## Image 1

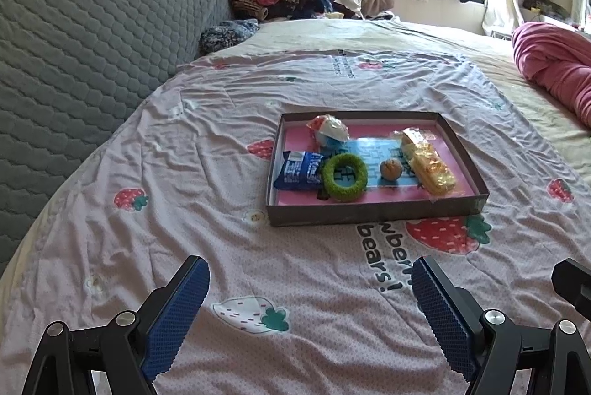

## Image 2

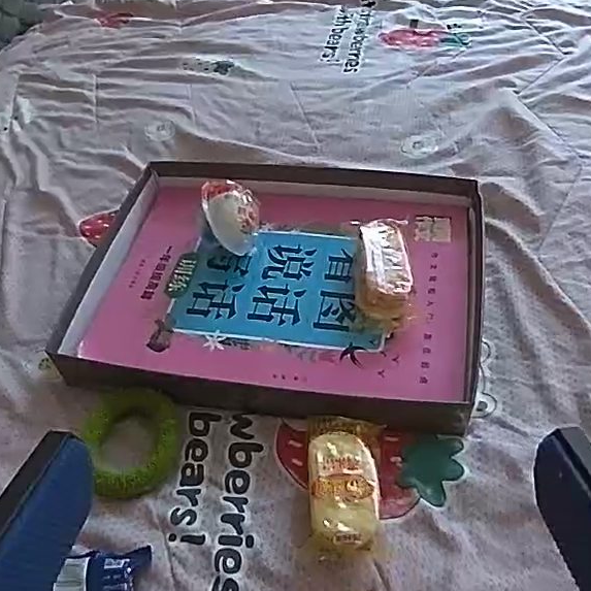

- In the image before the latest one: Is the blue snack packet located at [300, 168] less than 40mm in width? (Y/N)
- N
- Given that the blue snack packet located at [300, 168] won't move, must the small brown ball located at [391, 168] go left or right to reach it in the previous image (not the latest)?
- Left
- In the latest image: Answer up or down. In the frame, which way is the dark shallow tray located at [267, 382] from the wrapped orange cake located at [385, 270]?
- Down
